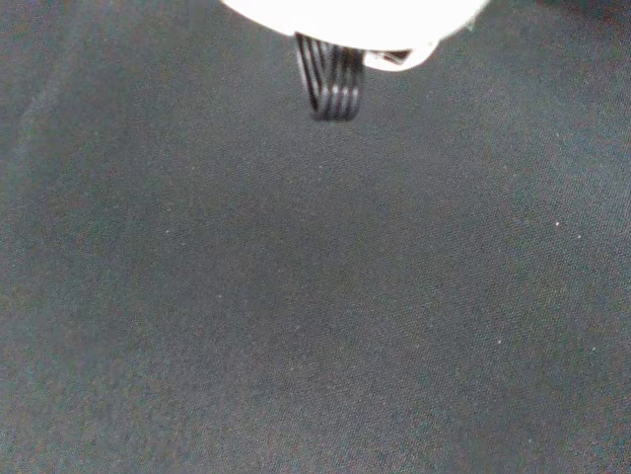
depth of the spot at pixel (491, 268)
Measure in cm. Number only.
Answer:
19.0
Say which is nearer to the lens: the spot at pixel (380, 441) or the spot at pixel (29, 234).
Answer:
spot at pixel (380, 441)
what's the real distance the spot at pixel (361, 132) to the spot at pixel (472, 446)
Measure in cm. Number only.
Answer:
10.6
